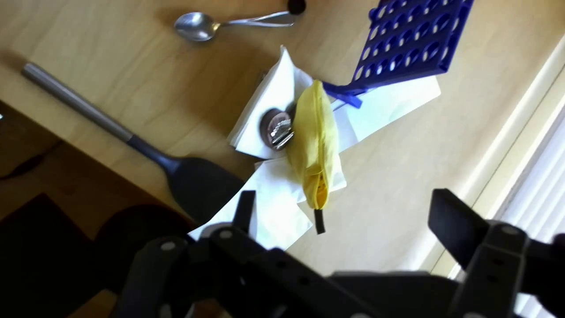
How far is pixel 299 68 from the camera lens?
56.3cm

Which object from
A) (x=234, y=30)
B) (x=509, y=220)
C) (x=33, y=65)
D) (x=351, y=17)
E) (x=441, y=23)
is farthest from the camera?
(x=509, y=220)

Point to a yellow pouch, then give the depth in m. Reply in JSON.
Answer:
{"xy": [314, 132], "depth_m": 0.516}

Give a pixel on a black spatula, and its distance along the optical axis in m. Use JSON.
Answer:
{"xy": [201, 185], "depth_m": 0.502}

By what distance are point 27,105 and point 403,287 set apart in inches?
21.20

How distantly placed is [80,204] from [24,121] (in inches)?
12.93

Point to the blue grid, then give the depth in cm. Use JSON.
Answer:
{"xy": [408, 48], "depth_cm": 41.8}

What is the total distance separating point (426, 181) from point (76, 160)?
1.122 m

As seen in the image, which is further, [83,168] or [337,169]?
[83,168]

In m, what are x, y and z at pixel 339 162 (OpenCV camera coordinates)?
(0.100, 0.003, 0.591)

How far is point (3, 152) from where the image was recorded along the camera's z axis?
3.512 feet

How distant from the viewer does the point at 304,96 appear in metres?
0.531

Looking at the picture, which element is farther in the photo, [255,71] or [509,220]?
[509,220]

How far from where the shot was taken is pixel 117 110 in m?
0.482

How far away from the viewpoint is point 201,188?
502mm

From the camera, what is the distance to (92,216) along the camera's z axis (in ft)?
3.818

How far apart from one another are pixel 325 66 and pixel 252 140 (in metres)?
0.203

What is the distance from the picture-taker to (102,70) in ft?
1.545

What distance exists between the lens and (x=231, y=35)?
0.522 metres

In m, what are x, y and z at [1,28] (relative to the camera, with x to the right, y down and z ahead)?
(-0.375, -0.175, 0.431)
